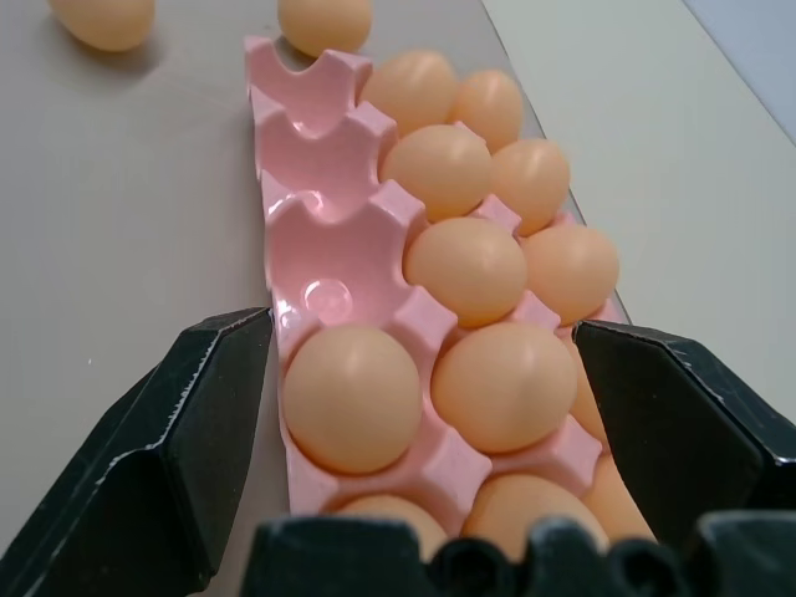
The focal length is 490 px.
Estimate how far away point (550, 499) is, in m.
0.134
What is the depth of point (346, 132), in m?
0.196
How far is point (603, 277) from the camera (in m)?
0.188
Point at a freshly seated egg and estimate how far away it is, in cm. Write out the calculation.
Location: (352, 396)
Opposite edges: (351, 325), (351, 474)
Size in the image = 474 - 325 = 149 px
Physical size ≈ 3.9 cm
Depth = focal length · physical size / size in the image = 490 · 3.9 / 149 = 12.8 cm
